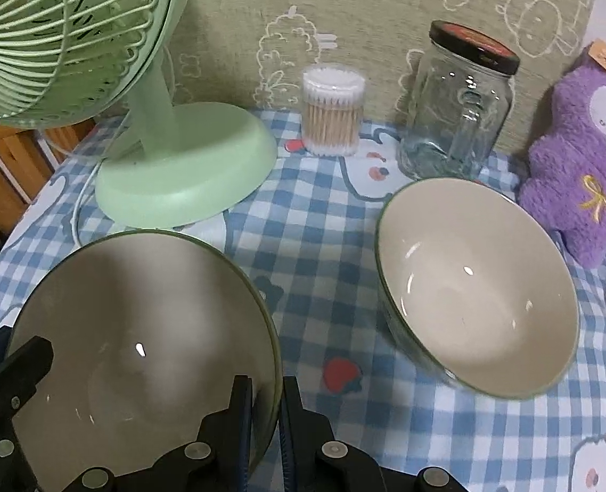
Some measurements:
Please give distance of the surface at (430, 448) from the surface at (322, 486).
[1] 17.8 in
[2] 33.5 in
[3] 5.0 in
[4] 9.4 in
[3] 5.0 in

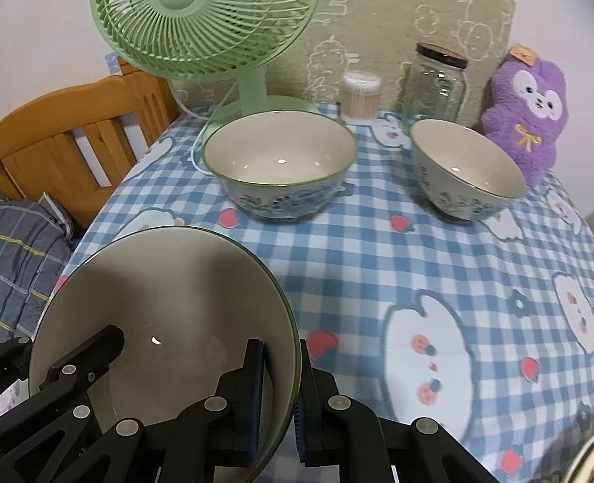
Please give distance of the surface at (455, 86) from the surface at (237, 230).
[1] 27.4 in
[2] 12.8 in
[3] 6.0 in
[2] 12.8 in

